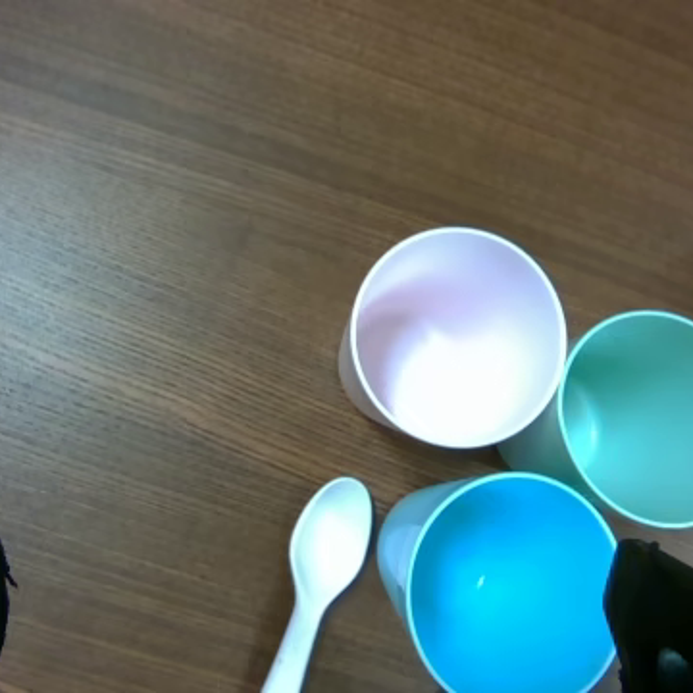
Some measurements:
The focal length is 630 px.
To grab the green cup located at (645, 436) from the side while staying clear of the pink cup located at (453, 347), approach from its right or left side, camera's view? Right
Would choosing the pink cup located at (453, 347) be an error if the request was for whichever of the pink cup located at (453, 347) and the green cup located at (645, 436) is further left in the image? No
